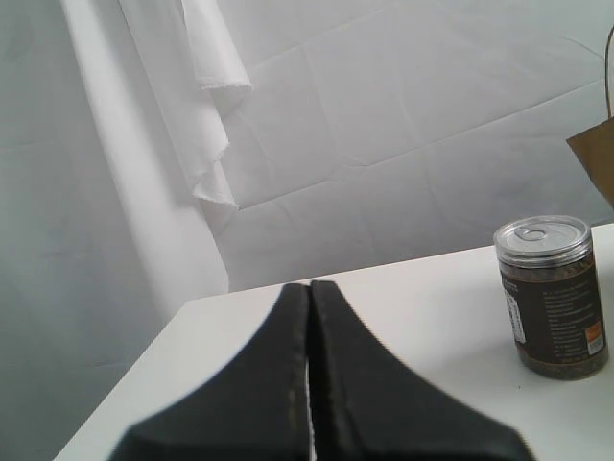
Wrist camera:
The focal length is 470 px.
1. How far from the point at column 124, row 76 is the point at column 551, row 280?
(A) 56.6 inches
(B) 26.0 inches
(B)
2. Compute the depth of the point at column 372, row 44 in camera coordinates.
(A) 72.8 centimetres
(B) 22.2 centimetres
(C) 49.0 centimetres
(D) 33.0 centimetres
(A)
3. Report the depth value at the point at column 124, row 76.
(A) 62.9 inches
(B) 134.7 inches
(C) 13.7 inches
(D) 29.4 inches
(D)
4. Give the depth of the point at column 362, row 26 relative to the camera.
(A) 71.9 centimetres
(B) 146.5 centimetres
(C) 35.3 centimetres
(A)
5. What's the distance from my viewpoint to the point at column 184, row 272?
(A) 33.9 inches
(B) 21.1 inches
(A)
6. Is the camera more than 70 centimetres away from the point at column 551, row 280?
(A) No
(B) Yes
(A)
